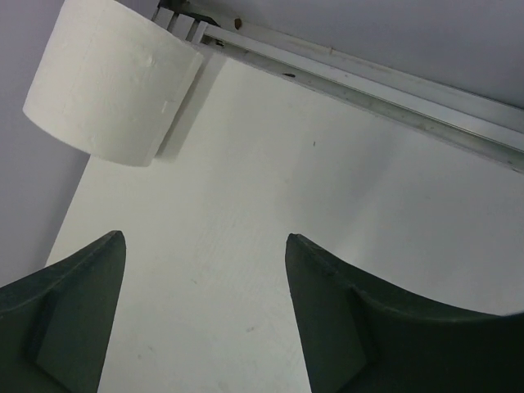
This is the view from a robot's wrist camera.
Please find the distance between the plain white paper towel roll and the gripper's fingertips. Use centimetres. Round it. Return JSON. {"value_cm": 15}
